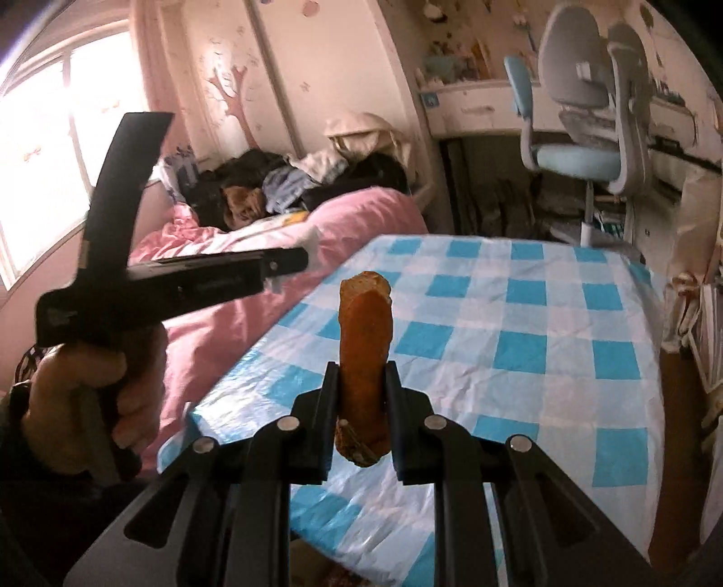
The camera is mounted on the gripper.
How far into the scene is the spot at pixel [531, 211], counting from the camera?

Roughly 1118 millimeters.

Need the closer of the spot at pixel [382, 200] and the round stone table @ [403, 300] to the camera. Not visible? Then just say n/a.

n/a

